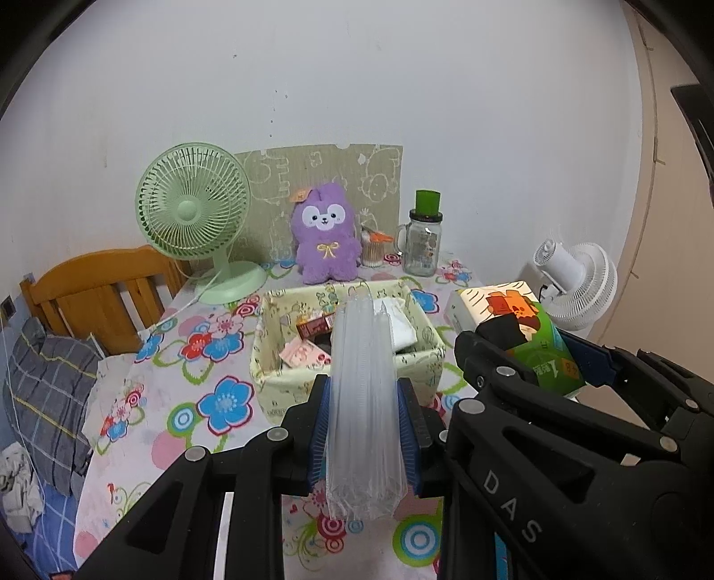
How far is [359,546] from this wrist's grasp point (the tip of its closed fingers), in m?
0.191

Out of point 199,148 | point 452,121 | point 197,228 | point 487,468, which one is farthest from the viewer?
point 452,121

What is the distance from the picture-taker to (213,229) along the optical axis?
404 mm

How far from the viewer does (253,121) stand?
474 mm

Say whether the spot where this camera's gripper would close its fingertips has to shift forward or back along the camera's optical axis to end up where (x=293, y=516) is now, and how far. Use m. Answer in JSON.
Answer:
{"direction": "forward", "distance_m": 0.079}

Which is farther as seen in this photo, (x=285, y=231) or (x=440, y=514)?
(x=285, y=231)

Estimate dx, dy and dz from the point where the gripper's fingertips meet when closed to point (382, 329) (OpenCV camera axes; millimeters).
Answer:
(11, -26, 6)

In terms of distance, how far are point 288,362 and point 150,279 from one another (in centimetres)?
60.2

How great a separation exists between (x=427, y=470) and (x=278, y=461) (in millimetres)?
41

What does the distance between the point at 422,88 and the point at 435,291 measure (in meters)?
0.490

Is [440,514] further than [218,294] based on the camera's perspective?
No

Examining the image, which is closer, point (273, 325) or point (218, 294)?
point (273, 325)

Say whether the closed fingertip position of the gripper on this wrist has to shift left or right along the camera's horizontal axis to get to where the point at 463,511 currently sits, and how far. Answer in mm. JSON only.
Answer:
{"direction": "right", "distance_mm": 25}

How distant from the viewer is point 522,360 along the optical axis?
10.6 cm

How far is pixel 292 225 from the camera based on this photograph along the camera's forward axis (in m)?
0.571

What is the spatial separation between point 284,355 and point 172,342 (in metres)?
0.251

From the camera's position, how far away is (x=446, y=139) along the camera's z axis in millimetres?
558

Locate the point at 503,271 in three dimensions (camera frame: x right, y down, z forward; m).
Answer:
(0.463, -0.133, 0.800)

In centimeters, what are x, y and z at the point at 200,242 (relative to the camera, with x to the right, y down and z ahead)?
(-27.7, -12.0, 40.8)

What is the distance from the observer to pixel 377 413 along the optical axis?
0.104 meters

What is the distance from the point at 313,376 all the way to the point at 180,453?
0.691ft

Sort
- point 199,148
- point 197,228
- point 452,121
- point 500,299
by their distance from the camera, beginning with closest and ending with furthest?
point 500,299 < point 199,148 < point 197,228 < point 452,121

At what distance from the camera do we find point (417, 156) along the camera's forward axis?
1.902 ft

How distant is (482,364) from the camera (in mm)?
103

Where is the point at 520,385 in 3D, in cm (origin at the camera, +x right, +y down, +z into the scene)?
(5.0, 2.3, 7.4)

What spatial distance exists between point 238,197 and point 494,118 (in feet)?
2.137

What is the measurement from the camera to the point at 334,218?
0.555 m
